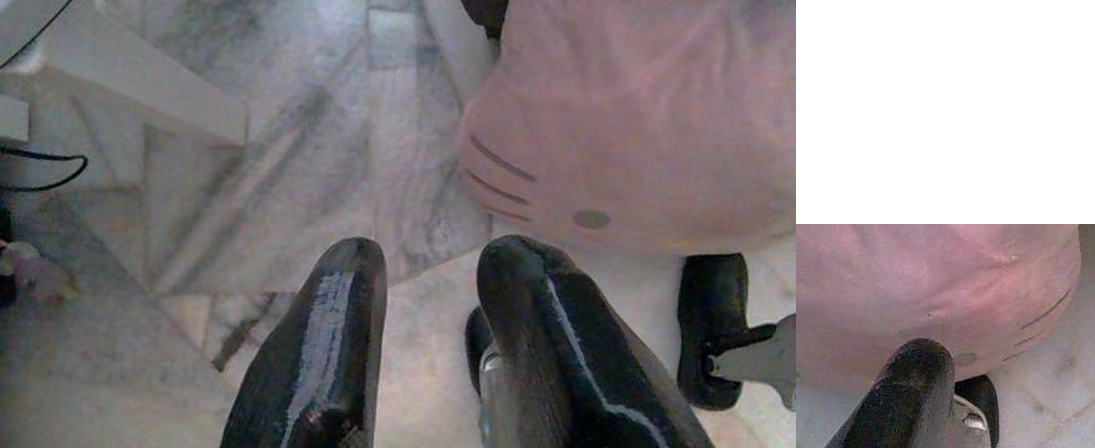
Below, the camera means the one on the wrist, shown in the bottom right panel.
The point at (1012, 233) vs the point at (941, 443): is the first one nearer the camera? (Y/N) N.
Depth-wise, which is further back, the point at (895, 364) or the point at (874, 308)? The point at (874, 308).
How far into the scene is the pillow @ (867, 256), counting from the camera? 33.1 centimetres.
